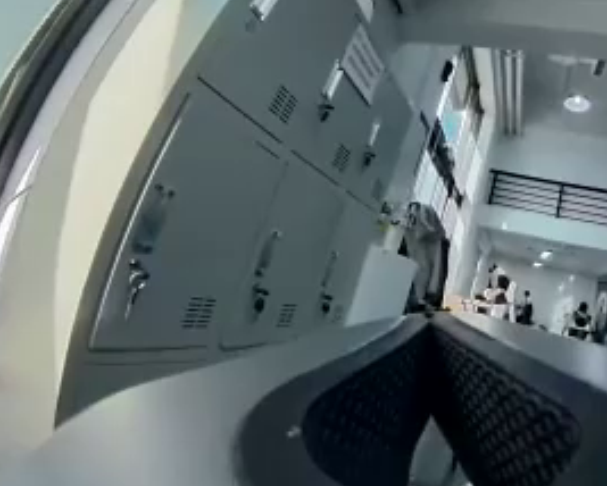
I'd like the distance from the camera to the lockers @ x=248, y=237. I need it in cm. ~76.2 centimetres
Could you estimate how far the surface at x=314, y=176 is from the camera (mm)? ~881 millimetres
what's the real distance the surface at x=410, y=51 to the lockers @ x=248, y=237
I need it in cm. ~199.8 centimetres
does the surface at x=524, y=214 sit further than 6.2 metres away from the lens No
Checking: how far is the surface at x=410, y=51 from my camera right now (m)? ~2.040 metres
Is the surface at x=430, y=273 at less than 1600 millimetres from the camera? No
